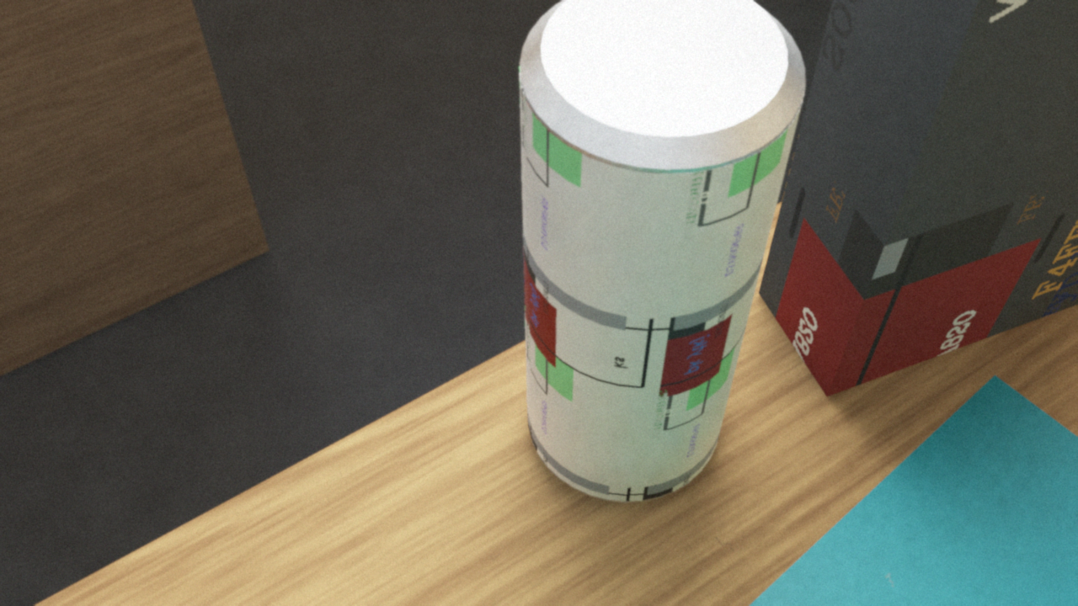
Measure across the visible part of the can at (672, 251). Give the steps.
True size ~ 5.0 cm
Edge pixels: (524, 251), (764, 251)
Size in the image = 764 - 524 = 240 px
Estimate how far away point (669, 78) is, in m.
0.200
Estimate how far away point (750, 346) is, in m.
0.328
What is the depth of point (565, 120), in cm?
19.7
